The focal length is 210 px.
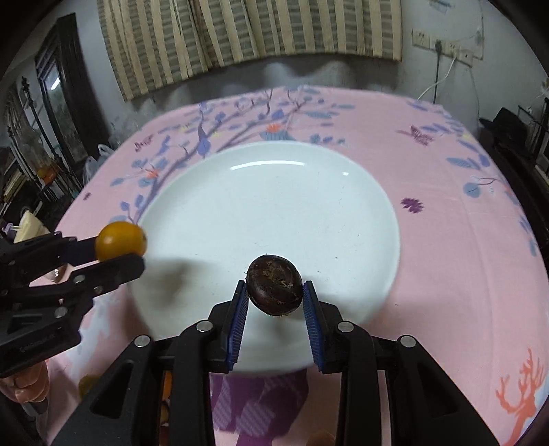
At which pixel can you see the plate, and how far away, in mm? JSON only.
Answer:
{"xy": [268, 191], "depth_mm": 232}

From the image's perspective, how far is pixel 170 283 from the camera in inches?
7.03

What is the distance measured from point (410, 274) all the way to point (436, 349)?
0.070 m

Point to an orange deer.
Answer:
(525, 394)

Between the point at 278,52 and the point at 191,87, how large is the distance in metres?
0.494

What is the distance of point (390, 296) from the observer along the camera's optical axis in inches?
5.73

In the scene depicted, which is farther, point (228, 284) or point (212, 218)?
point (212, 218)

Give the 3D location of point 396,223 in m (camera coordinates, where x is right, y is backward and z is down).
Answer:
(0.098, -0.152, -0.008)

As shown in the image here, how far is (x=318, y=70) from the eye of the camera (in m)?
0.703

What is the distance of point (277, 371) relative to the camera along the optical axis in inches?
4.08

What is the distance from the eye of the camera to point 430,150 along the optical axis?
0.253m

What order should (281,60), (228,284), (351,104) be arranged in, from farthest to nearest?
(281,60), (351,104), (228,284)

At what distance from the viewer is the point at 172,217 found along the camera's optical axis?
226mm

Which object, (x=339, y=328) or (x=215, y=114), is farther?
(x=215, y=114)

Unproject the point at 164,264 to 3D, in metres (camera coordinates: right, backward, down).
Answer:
(-0.113, -0.192, 0.031)

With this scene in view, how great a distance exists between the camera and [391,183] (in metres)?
0.222

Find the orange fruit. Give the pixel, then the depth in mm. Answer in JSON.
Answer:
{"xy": [120, 240], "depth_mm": 110}

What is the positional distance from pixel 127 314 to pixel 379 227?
0.260 meters

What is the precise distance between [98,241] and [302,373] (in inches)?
6.65

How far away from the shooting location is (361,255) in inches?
6.52

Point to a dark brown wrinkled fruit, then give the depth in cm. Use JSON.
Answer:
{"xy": [275, 289], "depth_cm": 11.0}
